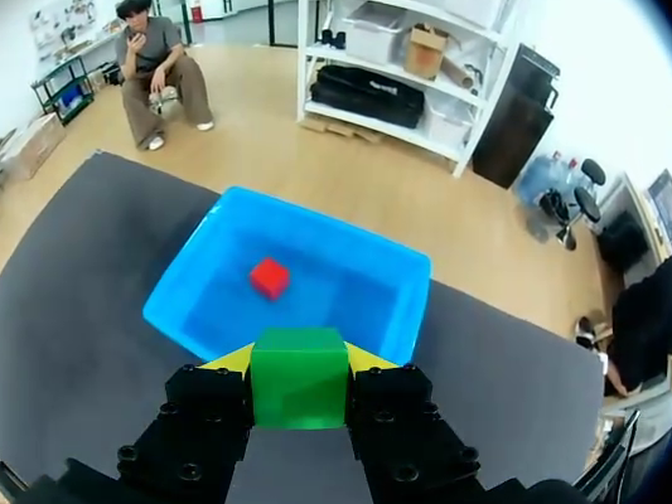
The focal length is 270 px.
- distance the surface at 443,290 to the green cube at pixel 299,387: 276 millimetres
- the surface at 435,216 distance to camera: 1377 millimetres
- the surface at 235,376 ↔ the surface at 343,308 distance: 218 millimetres
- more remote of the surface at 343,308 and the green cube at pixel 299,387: the surface at 343,308
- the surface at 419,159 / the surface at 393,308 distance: 1544 millimetres
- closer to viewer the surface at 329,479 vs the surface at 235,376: the surface at 235,376
